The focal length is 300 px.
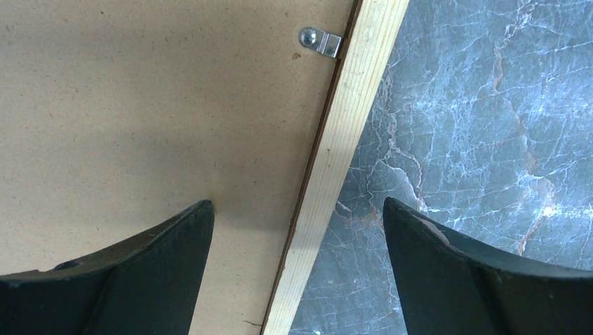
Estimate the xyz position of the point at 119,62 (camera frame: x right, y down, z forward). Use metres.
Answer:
(-0.073, -0.043, 0.121)

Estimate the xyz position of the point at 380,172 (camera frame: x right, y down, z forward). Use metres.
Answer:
(0.039, 0.002, 0.150)

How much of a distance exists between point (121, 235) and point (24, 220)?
51 millimetres

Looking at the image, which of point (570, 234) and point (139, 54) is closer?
point (139, 54)

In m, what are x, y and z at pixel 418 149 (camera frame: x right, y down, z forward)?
(0.055, -0.009, 0.143)

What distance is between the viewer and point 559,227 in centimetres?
16.2

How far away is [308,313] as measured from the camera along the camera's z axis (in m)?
0.20

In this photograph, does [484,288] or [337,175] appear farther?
[337,175]

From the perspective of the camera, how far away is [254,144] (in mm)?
136

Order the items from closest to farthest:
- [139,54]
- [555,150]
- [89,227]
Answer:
[139,54] → [555,150] → [89,227]

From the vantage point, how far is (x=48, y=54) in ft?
0.40

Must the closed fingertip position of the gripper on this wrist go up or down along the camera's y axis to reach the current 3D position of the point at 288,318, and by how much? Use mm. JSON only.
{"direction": "down", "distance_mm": 69}

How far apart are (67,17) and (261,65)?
0.07 meters

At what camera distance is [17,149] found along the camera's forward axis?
0.14 metres

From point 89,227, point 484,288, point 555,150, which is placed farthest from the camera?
point 89,227

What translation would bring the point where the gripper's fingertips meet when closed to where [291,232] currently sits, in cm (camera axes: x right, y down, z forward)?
(-0.3, 1.4, 0.4)

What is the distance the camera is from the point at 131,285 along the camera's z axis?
0.08 metres

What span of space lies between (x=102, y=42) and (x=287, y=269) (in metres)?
0.13

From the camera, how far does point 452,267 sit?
81 mm

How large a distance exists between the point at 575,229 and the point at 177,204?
212 mm

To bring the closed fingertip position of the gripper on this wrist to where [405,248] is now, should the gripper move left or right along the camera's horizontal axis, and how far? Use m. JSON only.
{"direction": "right", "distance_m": 0.042}

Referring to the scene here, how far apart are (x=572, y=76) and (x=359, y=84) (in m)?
0.09

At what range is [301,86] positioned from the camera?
0.402 feet

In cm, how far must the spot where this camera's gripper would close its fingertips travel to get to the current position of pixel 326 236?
3.4

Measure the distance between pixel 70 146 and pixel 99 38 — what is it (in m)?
0.05

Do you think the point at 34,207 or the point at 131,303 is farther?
the point at 34,207

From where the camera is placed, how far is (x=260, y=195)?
0.15 m
